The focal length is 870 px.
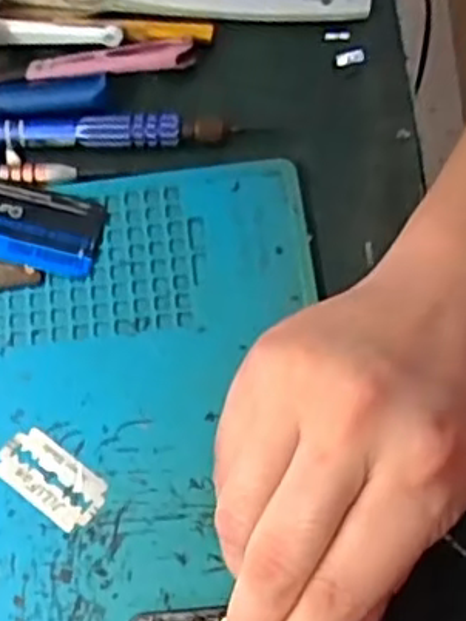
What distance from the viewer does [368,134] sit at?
378 millimetres

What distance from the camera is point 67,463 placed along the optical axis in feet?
1.02

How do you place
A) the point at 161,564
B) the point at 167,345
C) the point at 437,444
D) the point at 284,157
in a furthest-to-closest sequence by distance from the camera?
the point at 284,157 > the point at 167,345 > the point at 161,564 > the point at 437,444

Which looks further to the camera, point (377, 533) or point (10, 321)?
point (10, 321)

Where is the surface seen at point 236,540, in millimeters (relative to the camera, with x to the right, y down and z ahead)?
(1, 65, 237)

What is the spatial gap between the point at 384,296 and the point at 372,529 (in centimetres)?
7.7

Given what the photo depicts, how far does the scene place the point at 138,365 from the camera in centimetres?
32.8

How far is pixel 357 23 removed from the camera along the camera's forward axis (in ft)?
1.31

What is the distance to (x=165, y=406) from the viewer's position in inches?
12.62

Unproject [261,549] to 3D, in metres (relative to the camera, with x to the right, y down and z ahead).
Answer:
(0.008, 0.064, 0.227)

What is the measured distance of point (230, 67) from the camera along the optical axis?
39.2 centimetres

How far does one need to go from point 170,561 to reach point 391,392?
113 mm

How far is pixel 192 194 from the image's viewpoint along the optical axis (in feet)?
1.19

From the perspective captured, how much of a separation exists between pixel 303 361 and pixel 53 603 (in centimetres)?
12.8

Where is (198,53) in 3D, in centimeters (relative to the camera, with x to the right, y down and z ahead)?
(-1.5, -10.6, 39.2)

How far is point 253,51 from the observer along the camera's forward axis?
39.9cm

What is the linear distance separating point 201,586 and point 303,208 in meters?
0.16

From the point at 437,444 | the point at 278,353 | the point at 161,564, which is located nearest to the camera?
the point at 437,444

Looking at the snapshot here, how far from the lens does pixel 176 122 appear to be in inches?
14.65

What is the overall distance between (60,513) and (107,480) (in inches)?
0.80

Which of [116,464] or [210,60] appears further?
[210,60]

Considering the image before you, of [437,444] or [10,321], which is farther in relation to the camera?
[10,321]

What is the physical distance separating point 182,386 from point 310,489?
0.360 feet
